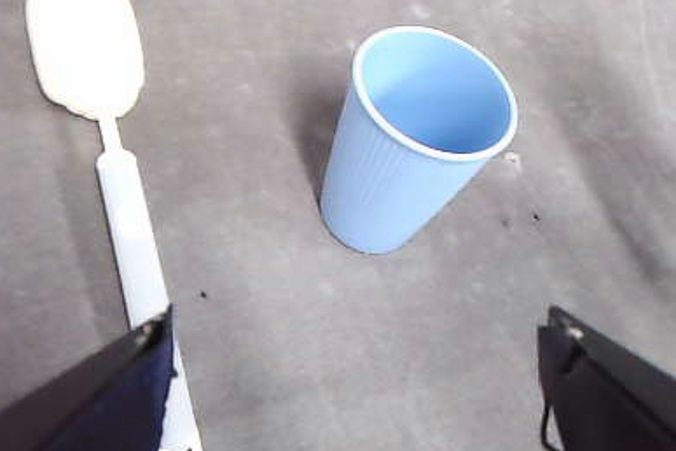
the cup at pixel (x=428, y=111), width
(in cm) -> ~7.5 centimeters.
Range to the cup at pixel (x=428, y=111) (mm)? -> ~441 millimeters.
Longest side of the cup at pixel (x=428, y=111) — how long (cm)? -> ~11.9 centimeters.
